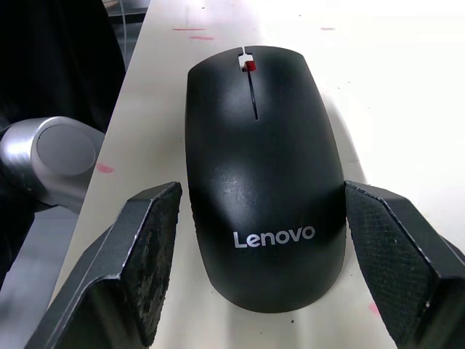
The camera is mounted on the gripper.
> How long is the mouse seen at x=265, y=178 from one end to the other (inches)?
4.3 inches
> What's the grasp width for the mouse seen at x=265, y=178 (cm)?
5.9 centimeters
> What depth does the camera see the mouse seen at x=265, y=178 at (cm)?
9.6 centimeters
